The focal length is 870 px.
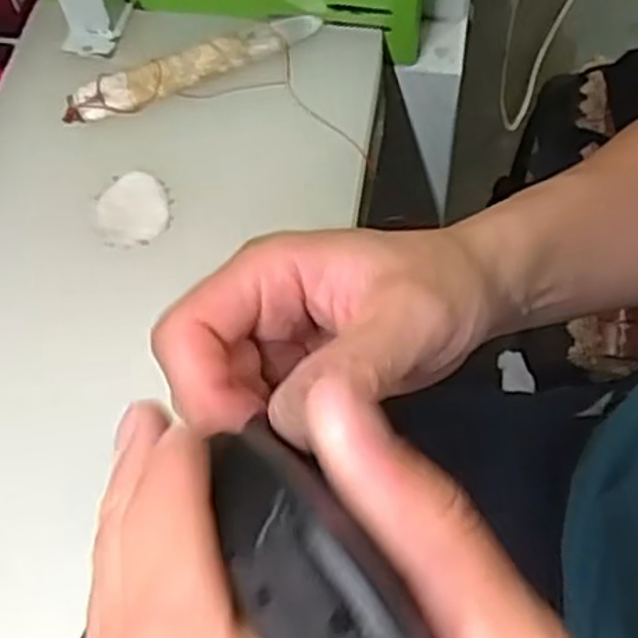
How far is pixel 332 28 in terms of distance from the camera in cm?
55.8

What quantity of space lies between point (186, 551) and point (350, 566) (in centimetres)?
3.0

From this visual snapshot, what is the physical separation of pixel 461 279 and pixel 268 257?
0.220 feet

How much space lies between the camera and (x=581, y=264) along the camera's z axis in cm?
36.1

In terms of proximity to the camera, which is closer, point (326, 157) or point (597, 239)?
point (597, 239)

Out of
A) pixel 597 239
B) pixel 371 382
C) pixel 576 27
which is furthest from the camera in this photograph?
pixel 576 27

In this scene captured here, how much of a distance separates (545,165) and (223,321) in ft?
1.923

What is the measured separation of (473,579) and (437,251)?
0.159m

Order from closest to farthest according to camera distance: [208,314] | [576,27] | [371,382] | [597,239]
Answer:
[371,382]
[208,314]
[597,239]
[576,27]

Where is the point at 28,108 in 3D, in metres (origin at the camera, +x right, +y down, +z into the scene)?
(-0.178, -0.130, 0.538)

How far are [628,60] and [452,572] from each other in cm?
70.9

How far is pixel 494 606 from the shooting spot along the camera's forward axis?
172 mm

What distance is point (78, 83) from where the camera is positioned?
21.48 inches

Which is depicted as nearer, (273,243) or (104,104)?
(273,243)

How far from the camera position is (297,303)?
299 millimetres

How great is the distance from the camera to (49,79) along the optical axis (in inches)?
21.61

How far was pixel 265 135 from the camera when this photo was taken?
525 mm

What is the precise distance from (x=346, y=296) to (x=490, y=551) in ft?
0.442

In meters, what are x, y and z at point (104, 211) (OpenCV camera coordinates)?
(-0.123, -0.062, 0.504)

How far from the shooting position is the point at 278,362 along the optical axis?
31.8 centimetres

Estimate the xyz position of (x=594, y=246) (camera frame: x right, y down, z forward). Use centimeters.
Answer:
(11.7, -3.1, 35.9)

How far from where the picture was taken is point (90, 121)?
52.7 centimetres

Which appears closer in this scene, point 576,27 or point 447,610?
point 447,610
